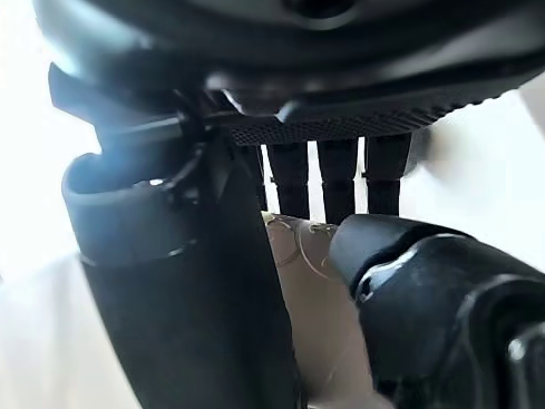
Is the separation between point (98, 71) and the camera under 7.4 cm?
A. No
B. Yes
B.
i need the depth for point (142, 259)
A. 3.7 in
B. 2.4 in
B.
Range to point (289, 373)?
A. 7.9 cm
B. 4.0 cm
A.
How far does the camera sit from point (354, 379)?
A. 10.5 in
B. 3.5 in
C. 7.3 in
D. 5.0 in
B.
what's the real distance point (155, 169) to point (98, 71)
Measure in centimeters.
1.7 cm
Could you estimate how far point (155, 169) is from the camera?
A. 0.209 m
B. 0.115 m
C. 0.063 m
C.
